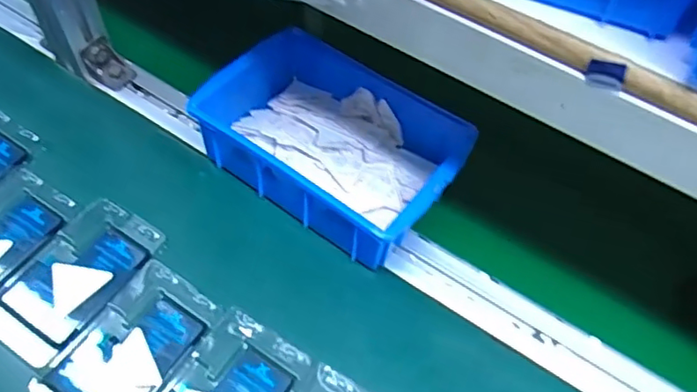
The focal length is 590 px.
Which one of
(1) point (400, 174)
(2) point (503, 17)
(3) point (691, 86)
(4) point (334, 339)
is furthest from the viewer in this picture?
(1) point (400, 174)

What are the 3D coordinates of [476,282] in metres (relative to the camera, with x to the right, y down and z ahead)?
(0.101, 0.068, 0.468)

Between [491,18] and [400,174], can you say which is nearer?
[491,18]

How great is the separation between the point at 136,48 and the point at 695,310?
0.614 metres

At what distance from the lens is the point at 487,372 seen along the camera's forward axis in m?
0.423

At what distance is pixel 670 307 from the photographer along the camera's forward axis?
0.488m

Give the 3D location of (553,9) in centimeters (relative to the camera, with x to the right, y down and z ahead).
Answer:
(10.3, -9.3, 29.5)

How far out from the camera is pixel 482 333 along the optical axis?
445 mm

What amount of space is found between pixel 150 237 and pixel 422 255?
0.705ft

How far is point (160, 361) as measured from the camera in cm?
40.8

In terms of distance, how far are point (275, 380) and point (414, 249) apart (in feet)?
0.491

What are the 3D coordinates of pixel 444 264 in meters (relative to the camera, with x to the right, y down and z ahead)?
(0.077, 0.055, 0.473)

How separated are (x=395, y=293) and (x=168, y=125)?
253mm

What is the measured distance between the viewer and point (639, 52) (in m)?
0.281

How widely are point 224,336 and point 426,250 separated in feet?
0.559

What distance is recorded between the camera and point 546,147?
1.747 ft

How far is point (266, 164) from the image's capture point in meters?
0.451

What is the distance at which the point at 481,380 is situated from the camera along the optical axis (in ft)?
1.371

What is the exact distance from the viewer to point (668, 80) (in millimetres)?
272

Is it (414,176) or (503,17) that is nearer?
(503,17)

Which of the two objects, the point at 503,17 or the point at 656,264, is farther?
the point at 656,264

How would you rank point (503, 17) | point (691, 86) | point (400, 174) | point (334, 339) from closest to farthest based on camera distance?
point (691, 86) → point (503, 17) → point (334, 339) → point (400, 174)

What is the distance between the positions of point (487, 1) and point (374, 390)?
0.854 feet
